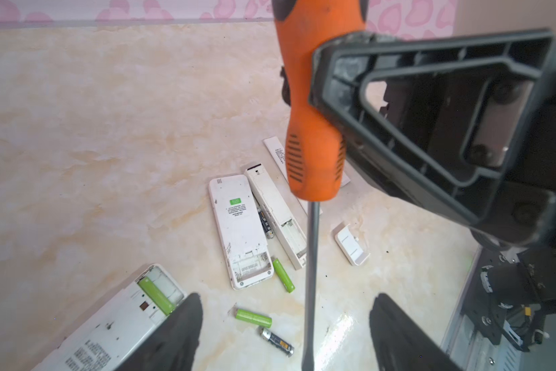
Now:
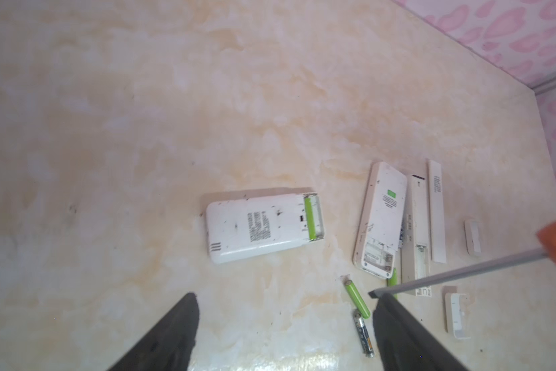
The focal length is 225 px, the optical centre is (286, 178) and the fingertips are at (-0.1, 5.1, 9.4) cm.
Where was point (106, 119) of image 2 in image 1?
out of view
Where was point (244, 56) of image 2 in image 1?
out of view
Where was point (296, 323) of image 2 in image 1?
out of view
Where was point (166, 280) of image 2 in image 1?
out of view
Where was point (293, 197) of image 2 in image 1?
[122, 294]
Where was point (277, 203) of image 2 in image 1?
[102, 319]
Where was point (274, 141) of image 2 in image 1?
[75, 252]
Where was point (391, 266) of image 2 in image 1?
[269, 261]
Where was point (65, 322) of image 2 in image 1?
out of view
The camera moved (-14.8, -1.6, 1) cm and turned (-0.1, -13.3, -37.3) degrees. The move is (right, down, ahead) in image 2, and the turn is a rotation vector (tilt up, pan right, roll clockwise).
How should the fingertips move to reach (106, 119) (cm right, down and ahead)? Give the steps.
Same point in image 1: out of view, so can't triangulate
Depth ≈ 20.4 cm
Right of the camera ≈ -16.3 cm
Down from the camera ≈ -5.0 cm
Offset = (right, down, depth) - fingertips = (-16.3, -5.0, 20.4) - (-0.1, 5.1, 9.4) = (-16.2, -10.1, 11.0) cm
Between the fingers? no
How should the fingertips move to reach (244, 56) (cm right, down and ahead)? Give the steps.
Same point in image 1: out of view, so can't triangulate
Depth ≈ 27.5 cm
Right of the camera ≈ -5.2 cm
Down from the camera ≈ -14.0 cm
Offset = (right, down, depth) - fingertips = (-5.2, -14.0, 27.5) - (-0.1, 5.1, 9.4) = (-5.1, -19.1, 18.1) cm
Between the fingers? no
